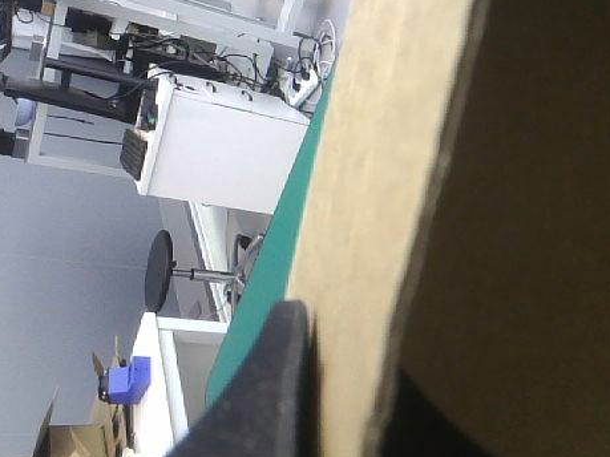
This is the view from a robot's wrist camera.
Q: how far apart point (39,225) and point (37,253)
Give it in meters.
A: 0.22 m
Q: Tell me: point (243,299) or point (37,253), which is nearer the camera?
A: point (243,299)
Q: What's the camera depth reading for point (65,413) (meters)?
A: 2.91 m
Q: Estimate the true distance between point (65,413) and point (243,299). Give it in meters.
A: 2.52 m
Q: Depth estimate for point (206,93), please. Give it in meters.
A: 2.46 m
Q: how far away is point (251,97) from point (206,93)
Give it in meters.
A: 0.26 m
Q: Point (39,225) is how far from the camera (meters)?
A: 3.67 m
